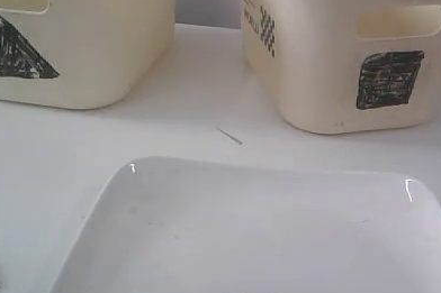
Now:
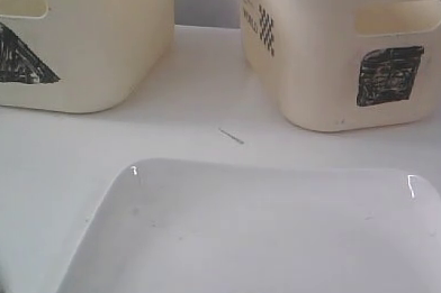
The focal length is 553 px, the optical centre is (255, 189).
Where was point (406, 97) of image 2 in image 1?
[405, 101]
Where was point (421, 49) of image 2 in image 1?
[421, 54]
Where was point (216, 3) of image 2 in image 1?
[217, 3]
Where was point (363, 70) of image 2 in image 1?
[364, 73]
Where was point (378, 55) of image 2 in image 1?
[378, 59]
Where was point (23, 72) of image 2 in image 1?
[22, 67]
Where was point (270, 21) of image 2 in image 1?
[271, 23]
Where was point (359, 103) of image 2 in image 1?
[358, 107]
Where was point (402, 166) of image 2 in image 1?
[400, 170]
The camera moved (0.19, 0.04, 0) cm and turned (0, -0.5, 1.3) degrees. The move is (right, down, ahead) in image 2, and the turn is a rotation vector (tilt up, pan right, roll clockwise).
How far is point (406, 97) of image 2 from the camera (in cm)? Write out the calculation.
In image 1: (405, 101)
Lens distortion: small
With the camera's turn undone = (405, 101) rotated by (0, 0.5, -1.3) degrees = (408, 97)
Shift in x = 408 - 406 = 2 px, too small to triangulate
Depth by eye: about 49.8 cm
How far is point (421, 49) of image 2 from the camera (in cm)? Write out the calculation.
In image 1: (421, 54)
Lens distortion: small
With the camera's turn undone = (421, 54) rotated by (0, 0.5, -1.3) degrees = (423, 50)
Shift in x = 423 - 421 = 2 px, too small to triangulate
Depth by eye: about 46.2 cm
